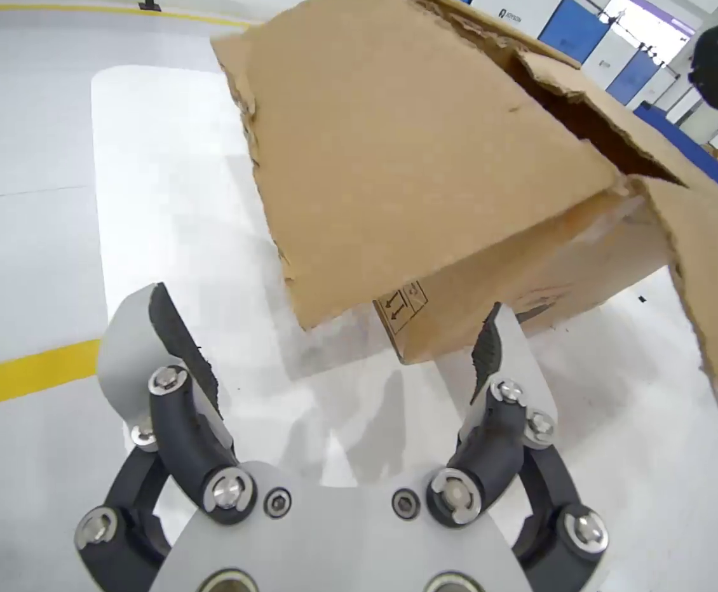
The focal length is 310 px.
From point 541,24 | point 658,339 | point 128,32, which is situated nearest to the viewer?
point 658,339

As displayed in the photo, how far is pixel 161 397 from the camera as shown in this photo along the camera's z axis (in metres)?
0.068

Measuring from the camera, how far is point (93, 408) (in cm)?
65.3

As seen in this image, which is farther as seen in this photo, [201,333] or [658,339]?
[658,339]

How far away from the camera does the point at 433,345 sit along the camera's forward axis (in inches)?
7.63

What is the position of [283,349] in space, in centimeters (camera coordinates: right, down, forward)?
(-4.8, 3.4, 19.1)

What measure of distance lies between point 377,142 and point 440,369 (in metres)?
0.161

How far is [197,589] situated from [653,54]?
7.485 meters

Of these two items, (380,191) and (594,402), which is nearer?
(380,191)

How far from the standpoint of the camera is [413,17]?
6.38 inches

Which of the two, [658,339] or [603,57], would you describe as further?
[603,57]

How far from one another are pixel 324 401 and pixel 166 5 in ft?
9.760

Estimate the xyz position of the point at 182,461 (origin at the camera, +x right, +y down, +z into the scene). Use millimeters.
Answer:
(-37, 35, 60)

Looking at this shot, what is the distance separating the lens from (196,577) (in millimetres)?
47

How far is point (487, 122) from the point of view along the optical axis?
0.128 m

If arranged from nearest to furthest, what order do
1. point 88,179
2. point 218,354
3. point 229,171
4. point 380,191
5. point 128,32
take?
point 380,191 < point 218,354 < point 229,171 < point 88,179 < point 128,32

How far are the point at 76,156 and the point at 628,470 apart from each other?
1.608 m

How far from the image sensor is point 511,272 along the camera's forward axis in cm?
13.8

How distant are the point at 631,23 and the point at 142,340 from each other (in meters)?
7.102

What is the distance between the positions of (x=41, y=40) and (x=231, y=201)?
88.75 inches

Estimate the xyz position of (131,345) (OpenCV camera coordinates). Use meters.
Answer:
(-0.059, 0.013, 0.074)

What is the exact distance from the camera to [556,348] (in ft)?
0.958

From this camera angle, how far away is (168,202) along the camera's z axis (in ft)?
0.729
